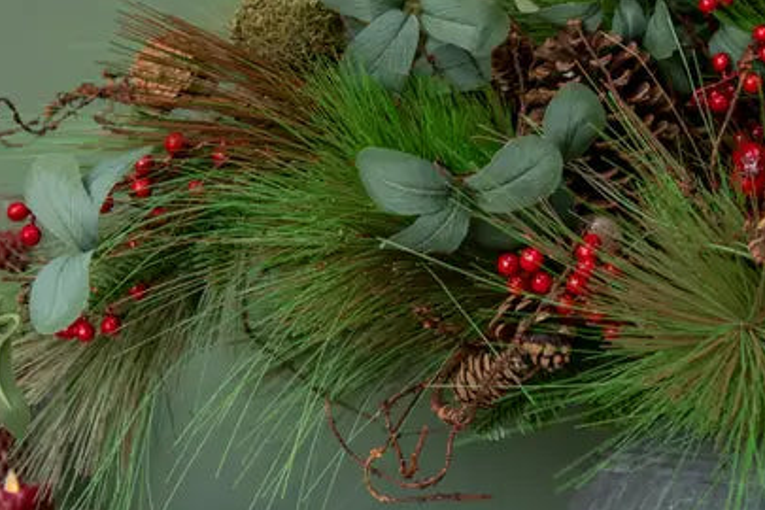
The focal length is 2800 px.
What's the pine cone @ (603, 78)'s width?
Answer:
I'd put it at 0.08m.
